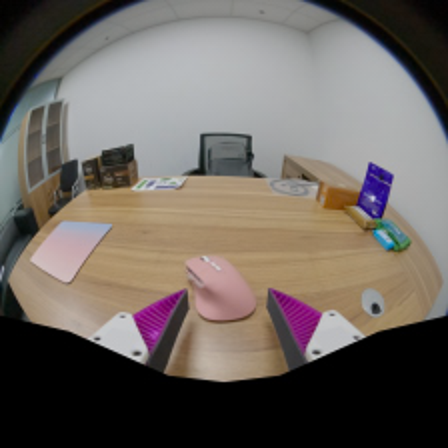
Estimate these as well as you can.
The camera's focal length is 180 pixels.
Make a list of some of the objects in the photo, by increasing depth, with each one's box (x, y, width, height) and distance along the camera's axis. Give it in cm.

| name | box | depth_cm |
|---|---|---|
| pink computer mouse | [186, 256, 70, 64] | 21.7 |
| brown cardboard box | [316, 182, 44, 28] | 48.4 |
| brown cardboard box | [82, 156, 20, 34] | 57.3 |
| brown cardboard box | [100, 160, 38, 30] | 59.3 |
| wooden cabinet | [282, 156, 80, 34] | 115.2 |
| black office chair | [182, 132, 84, 46] | 123.1 |

